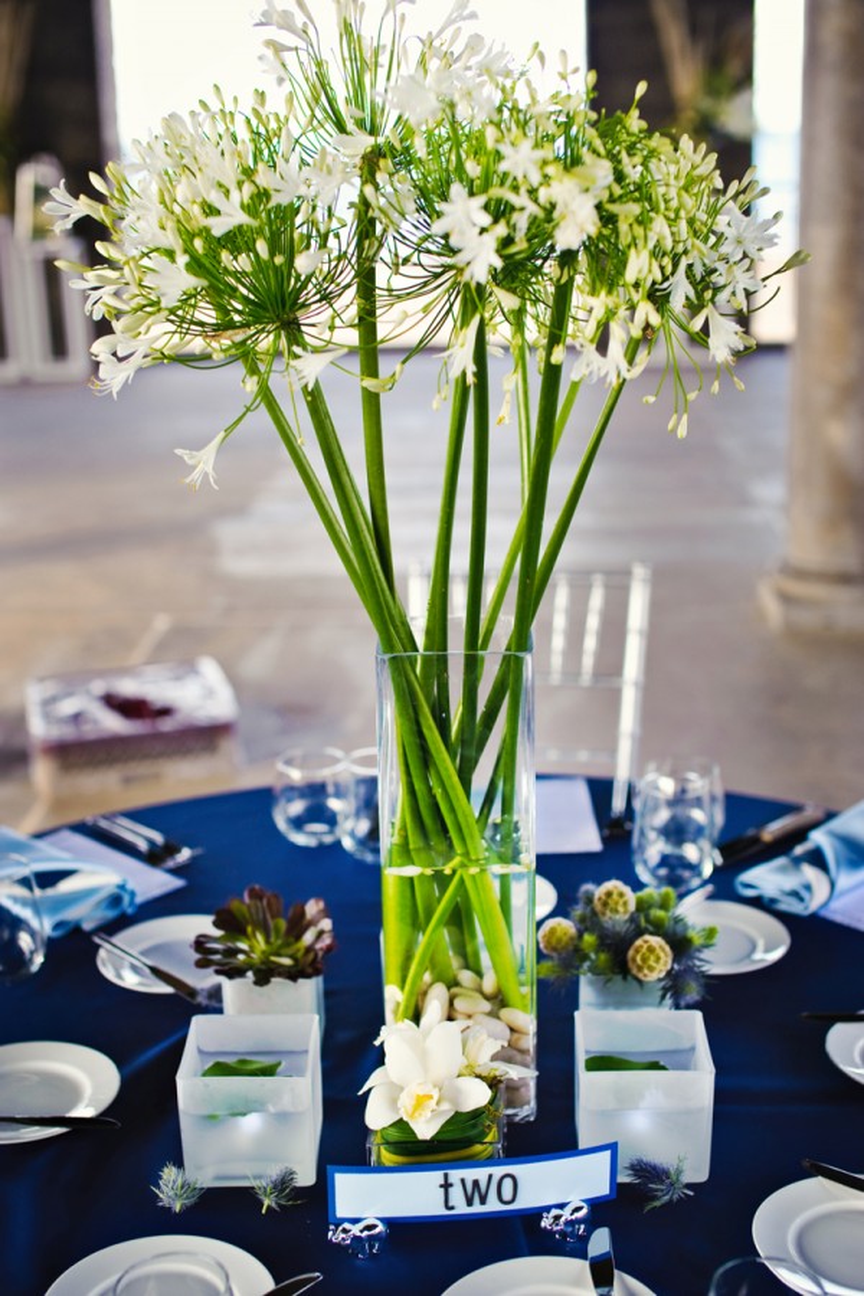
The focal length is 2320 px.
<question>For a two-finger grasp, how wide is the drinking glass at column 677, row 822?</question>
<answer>roughly 0.07 meters</answer>
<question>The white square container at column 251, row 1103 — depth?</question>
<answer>roughly 1.42 meters</answer>
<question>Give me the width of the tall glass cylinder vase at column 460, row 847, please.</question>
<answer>roughly 0.10 meters</answer>
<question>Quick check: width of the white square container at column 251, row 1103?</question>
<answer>roughly 0.09 meters</answer>
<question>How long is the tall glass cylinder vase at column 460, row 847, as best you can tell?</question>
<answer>roughly 0.29 meters</answer>
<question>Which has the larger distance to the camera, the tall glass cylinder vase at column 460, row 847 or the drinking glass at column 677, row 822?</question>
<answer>the drinking glass</answer>
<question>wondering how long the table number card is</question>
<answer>roughly 0.17 meters</answer>
